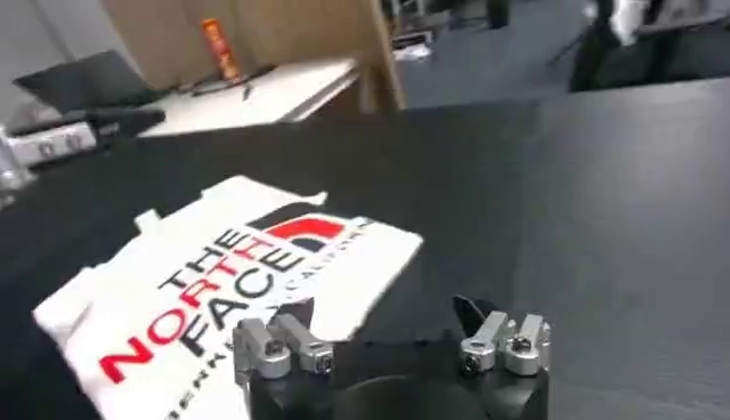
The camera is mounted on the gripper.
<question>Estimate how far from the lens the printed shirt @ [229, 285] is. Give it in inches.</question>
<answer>Roughly 12.6 inches.</answer>
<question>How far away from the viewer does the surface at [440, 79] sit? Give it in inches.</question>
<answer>141.6 inches from the camera.</answer>
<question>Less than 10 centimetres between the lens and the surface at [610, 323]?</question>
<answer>no</answer>
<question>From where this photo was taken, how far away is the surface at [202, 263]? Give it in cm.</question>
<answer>The surface at [202, 263] sits about 35.9 centimetres away.</answer>
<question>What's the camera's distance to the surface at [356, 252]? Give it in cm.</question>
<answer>It's roughly 32.1 centimetres from the lens.</answer>
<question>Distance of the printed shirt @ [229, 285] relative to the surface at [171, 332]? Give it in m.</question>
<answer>It's about 0.056 metres.</answer>
